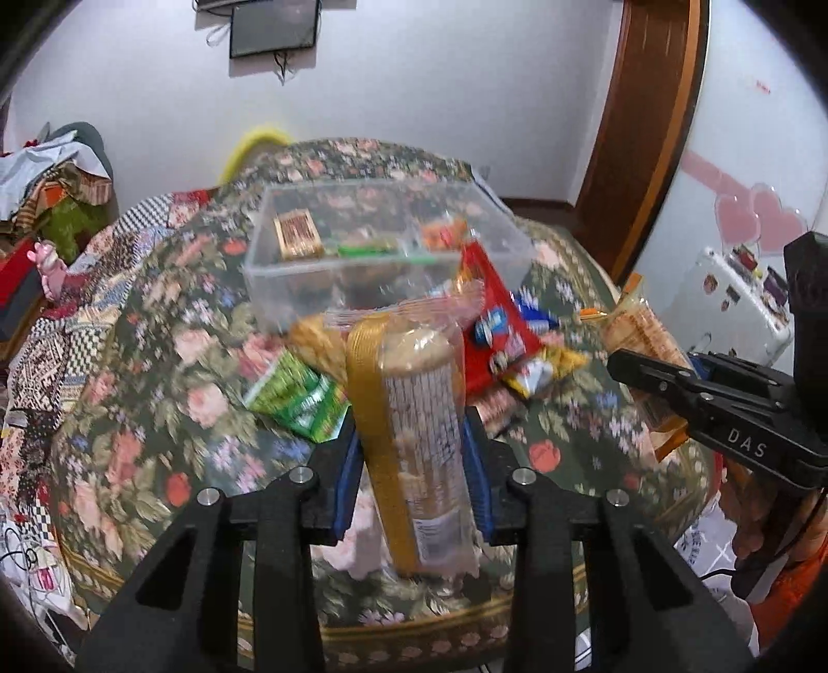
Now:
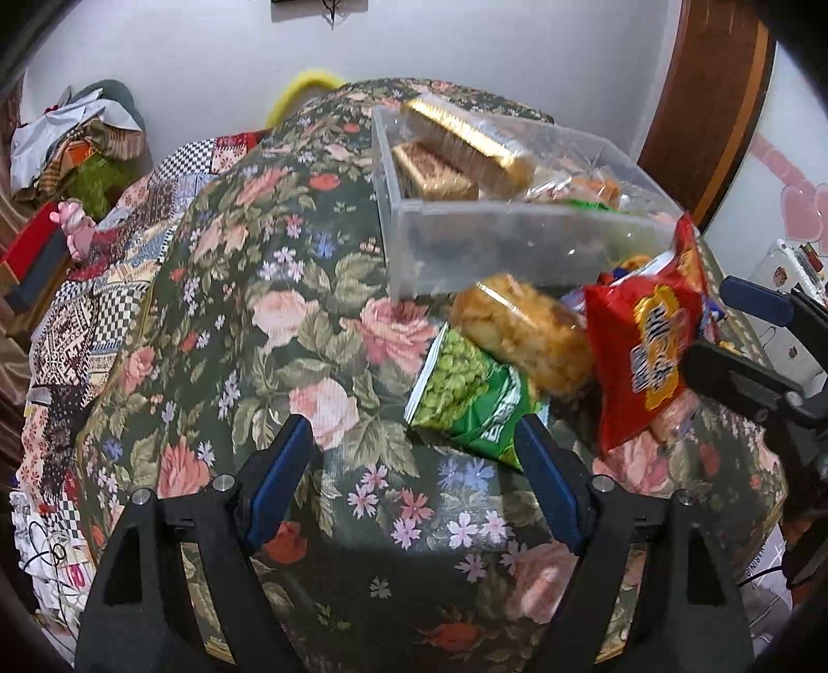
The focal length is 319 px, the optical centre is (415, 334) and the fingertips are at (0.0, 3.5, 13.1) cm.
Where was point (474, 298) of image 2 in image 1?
[298, 330]
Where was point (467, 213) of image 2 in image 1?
[300, 272]
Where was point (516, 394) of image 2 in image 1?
[320, 394]
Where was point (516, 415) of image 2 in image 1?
[322, 409]
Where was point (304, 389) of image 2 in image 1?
[196, 390]
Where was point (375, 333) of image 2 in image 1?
[248, 356]
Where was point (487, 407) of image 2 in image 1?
[299, 402]
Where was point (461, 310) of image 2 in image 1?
[293, 338]
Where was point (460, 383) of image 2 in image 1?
[281, 386]
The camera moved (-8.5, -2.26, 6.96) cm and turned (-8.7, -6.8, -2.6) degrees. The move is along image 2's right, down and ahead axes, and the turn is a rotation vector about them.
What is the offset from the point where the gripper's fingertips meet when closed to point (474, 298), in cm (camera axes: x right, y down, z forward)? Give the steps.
Match in image 1: (298, 330)
Lens distortion: small
Corrected for the turn = (298, 330) rotated by (8.7, 6.8, 2.6) degrees = (339, 278)
Parallax in x = 339 - 474 = -135 px
Pixels from centre = 339 - 415 = -76 px
Depth = (focal length * move right - pixels from centre * move ahead) / parallax = (319 * (-8.5) - (-76) * 6.96) / (-135) = (-2711.5 - (-528.96)) / (-135) = -2182.54 / (-135) = 16.2 cm
Right of the camera = (x - centre x) * depth / focal length = (474 - 415) * 16.2 / 319 = 3.0 cm
Down from the camera = (y - centre y) * depth / focal length = (298 - 334) * 16.2 / 319 = -1.8 cm
Offset = (right, down, depth) - fingertips = (3.0, -1.8, 16.2) - (0.0, 3.5, 13.1) = (3.0, -5.3, 3.1) cm
Between the fingers? no
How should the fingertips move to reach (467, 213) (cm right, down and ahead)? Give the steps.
Match in image 1: (300, 272)
Lens distortion: too large to triangulate
Depth ≈ 14.2 cm
Right of the camera ≈ 2.5 cm
Down from the camera ≈ -5.7 cm
Offset = (right, down, depth) - fingertips = (2.5, -5.7, 14.2) - (0.0, 3.5, 13.1) = (2.5, -9.2, 1.1) cm
Between the fingers? no
